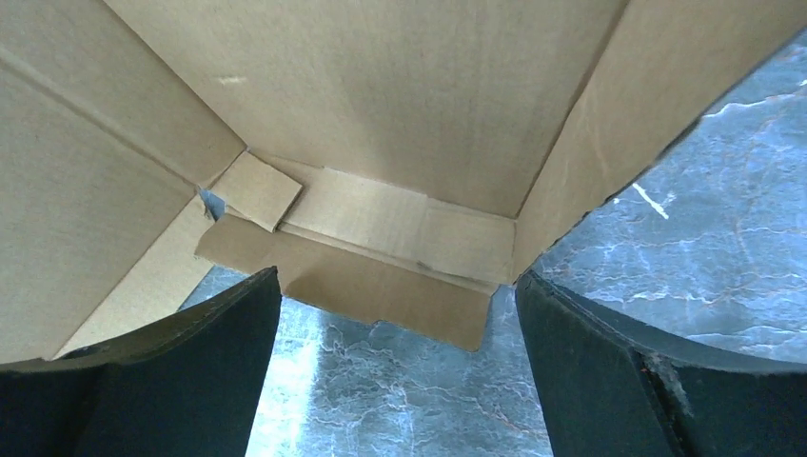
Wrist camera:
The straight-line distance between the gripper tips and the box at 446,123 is 59 mm.
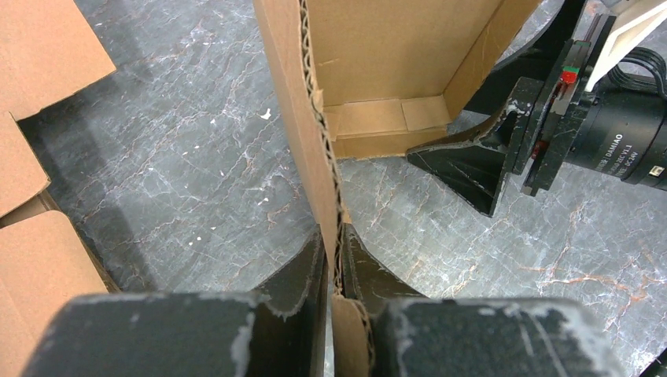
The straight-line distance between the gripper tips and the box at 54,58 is 242 mm.
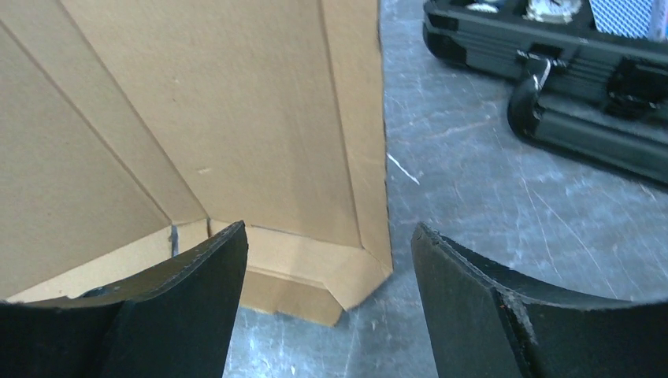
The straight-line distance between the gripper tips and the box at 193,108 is 102 mm.
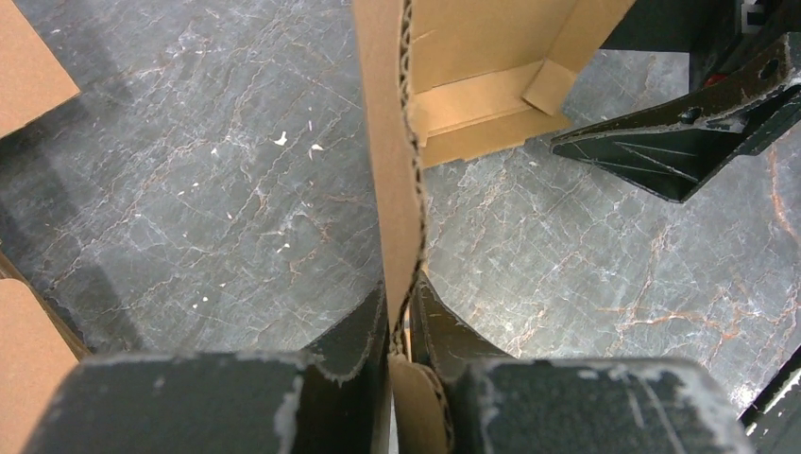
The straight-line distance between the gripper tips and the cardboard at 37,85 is 235 mm.
